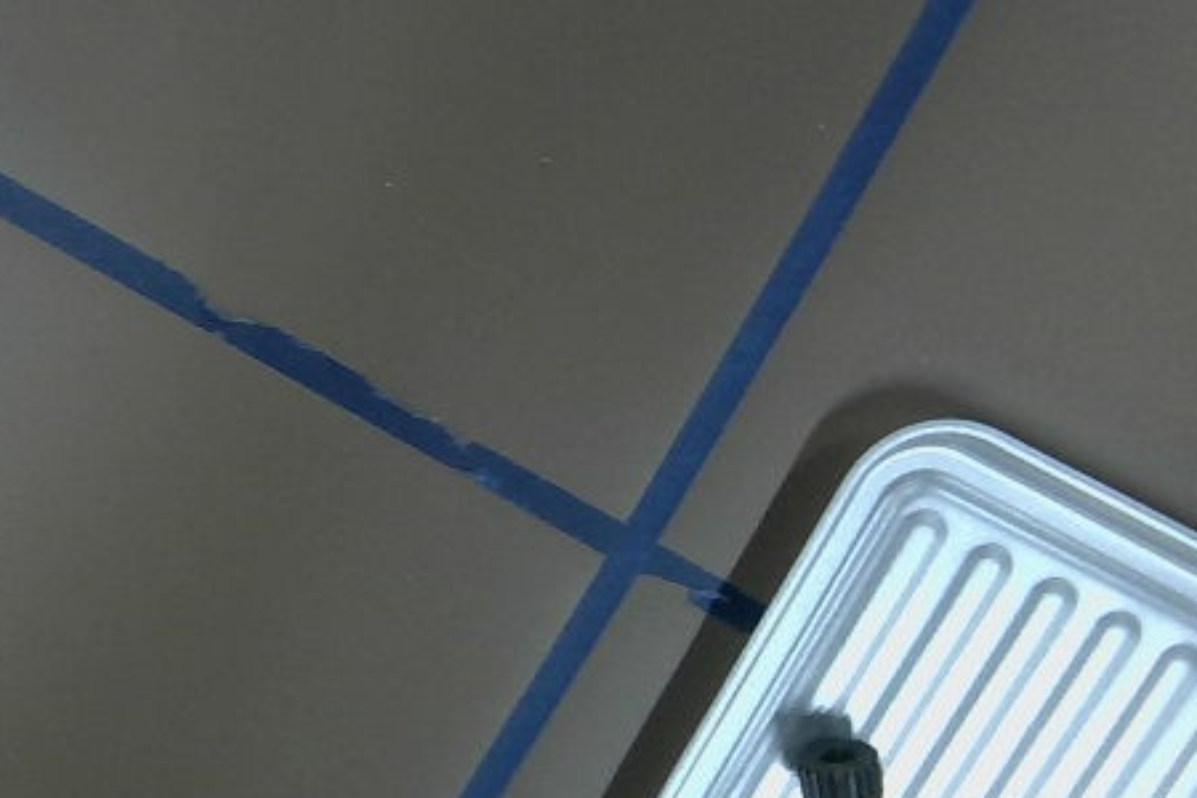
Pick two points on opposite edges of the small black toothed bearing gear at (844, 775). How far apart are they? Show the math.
Actual span ~ 2.1 cm
Edge pixels: (799, 775), (881, 775)
Span in pixels = 881 - 799 = 82 px
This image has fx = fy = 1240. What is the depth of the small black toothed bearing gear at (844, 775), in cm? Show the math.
Distance from the camera = focal length * actual span / span in pixels = 1240 * 2.1 / 82 = 31.8 cm
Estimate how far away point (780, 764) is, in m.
0.335
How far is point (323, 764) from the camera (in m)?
0.340
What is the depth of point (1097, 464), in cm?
32.0
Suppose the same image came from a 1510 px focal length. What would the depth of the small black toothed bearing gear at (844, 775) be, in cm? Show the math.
Distance from the camera = focal length * actual span / span in pixels = 1510 * 2.1 / 82 = 38.7 cm
